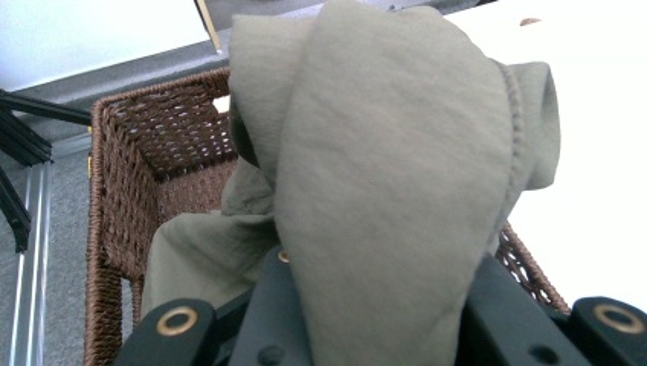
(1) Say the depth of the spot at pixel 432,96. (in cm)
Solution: 6.6 cm
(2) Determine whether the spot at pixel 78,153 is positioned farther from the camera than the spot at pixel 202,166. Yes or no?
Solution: Yes
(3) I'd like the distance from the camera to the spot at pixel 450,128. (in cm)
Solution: 6.4 cm
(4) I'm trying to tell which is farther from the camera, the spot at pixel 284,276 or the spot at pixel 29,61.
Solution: The spot at pixel 29,61
